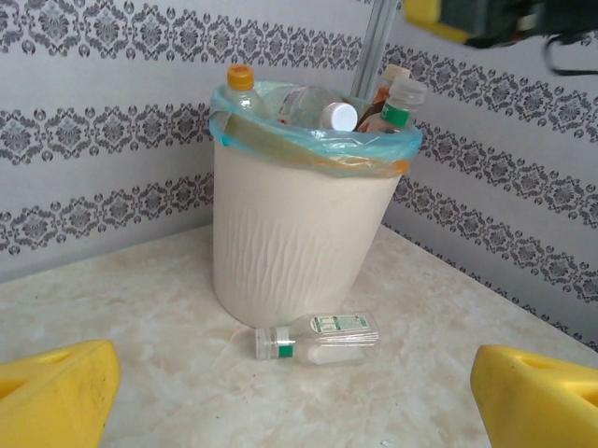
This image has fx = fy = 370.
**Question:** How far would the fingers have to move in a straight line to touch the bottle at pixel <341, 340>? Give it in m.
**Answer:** 0.402 metres

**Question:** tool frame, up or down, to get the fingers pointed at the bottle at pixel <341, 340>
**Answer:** down

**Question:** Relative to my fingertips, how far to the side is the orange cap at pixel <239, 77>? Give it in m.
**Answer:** left: 0.064 metres

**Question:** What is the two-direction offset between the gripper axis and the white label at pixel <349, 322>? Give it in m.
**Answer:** right: 0.073 metres, then down: 0.257 metres

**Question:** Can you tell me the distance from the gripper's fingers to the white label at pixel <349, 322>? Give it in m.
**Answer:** 0.413 metres

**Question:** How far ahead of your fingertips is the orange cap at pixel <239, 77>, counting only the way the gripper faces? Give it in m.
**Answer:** 0.378 metres

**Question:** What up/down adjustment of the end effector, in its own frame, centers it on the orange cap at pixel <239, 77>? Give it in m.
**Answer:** up: 0.043 metres

